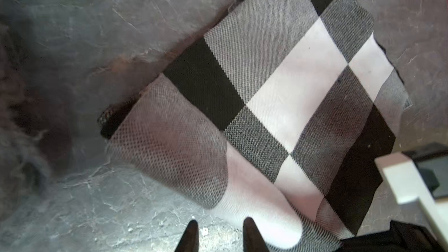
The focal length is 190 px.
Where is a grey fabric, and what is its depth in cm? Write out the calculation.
Pixel: (252, 39)
Endpoints: (242, 3), (287, 54)
Span in pixels = √((287 − 242)² + (54 − 3)²) = 68 px
Actual span ≈ 7.6 cm
Depth = focal length × actual span / span in pixels = 190 × 7.6 / 68 = 21.2 cm
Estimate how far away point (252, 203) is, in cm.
15.7
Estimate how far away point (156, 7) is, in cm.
18.1
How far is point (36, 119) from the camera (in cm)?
13.9
